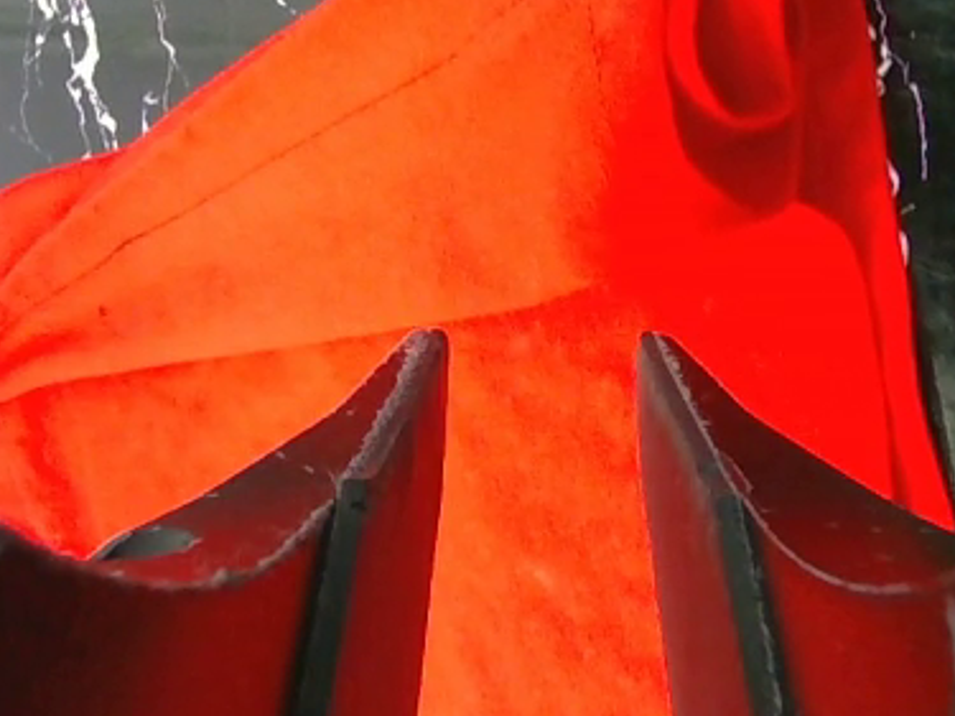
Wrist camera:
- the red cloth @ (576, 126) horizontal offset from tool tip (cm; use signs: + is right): +0.6
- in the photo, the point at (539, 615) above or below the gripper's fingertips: below
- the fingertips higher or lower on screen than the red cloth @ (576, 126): lower
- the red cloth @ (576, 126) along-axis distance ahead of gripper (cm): 4.0
